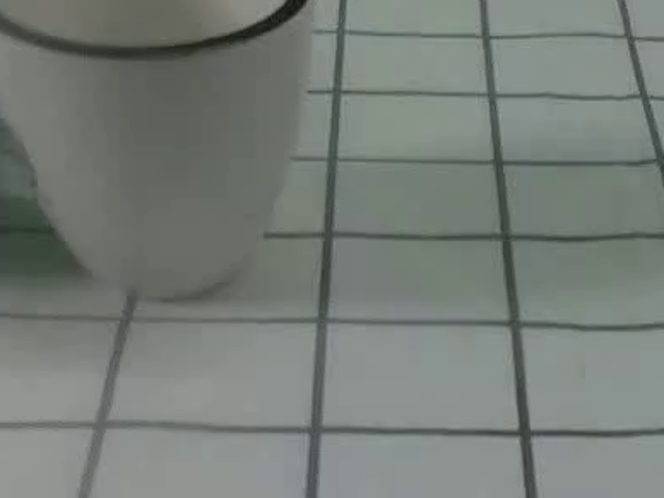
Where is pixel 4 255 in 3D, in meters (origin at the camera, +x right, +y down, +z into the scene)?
(-0.082, 0.002, 0.407)

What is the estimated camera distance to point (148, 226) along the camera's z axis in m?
0.369

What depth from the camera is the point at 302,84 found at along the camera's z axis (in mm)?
370

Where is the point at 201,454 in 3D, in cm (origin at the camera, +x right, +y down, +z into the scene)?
(-2.8, 4.5, 34.3)

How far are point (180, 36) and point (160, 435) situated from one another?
0.107 m

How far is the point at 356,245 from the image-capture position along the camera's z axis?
409mm

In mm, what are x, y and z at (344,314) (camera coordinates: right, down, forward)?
(3, 16, 385)

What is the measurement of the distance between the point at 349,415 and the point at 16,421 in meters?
0.073

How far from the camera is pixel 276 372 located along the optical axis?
0.365m

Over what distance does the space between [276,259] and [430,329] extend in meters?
0.049

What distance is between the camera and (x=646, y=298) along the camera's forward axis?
38.6 centimetres

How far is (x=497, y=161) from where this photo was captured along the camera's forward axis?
0.444 metres

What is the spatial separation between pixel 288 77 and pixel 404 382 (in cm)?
7.5

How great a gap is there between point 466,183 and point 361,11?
112 millimetres

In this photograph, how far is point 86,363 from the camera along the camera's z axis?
37.0 cm

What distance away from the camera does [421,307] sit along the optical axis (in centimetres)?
38.5

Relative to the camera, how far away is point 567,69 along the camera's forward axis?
19.29 inches

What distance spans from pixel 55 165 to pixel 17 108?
0.015 metres
